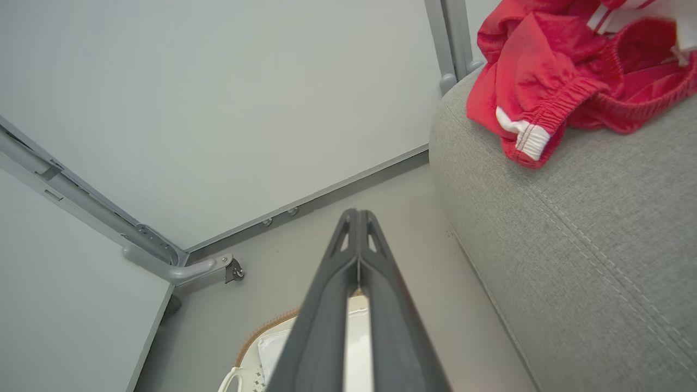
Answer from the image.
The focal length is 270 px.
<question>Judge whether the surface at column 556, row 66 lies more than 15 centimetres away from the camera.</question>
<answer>yes</answer>
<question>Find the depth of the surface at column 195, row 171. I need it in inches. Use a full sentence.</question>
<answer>The distance between the lens and the surface at column 195, row 171 is 28.1 inches.</answer>
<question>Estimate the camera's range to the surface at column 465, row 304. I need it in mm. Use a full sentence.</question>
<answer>The distance between the lens and the surface at column 465, row 304 is 483 millimetres.</answer>
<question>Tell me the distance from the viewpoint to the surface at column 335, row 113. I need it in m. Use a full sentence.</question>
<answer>From the viewpoint of this photo, the surface at column 335, row 113 is 0.655 metres away.</answer>
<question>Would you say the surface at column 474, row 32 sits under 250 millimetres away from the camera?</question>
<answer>no</answer>
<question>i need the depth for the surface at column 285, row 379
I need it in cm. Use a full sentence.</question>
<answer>Seen from the camera, the surface at column 285, row 379 lies at a depth of 5.1 centimetres.</answer>
